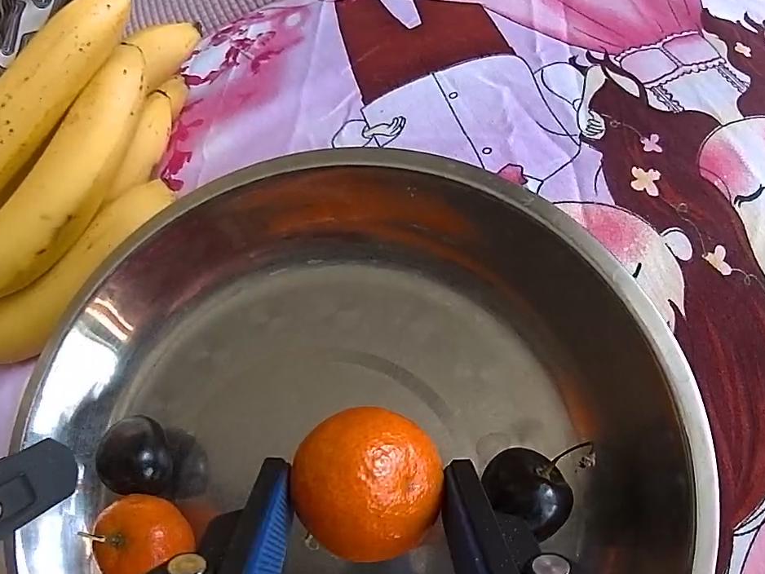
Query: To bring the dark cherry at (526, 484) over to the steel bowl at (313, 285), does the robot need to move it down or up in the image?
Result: up
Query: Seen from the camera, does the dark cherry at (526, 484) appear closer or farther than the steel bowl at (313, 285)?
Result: closer
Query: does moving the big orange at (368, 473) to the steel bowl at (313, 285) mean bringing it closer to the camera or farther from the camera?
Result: farther
